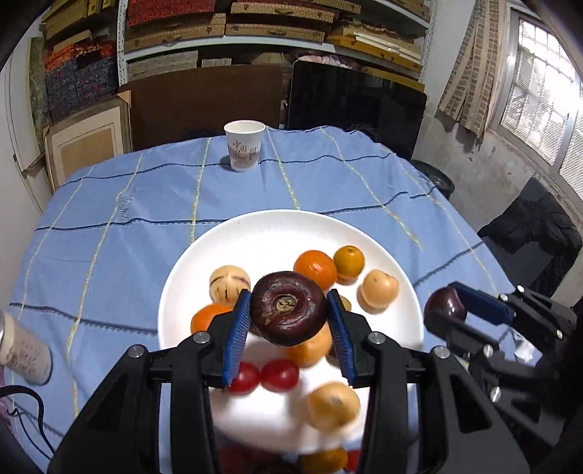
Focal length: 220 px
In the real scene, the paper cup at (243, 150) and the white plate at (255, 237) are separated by 0.187 m, point to point.
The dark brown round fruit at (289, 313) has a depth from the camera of 0.107 m.
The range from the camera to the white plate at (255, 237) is 0.263 m.
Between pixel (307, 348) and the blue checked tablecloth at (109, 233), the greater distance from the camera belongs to the blue checked tablecloth at (109, 233).
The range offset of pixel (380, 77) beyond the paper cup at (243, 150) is 0.638 m.
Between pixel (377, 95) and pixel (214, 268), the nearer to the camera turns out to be pixel (214, 268).
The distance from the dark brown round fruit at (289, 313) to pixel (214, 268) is 0.147 m.
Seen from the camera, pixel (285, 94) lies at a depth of 1.050 m.
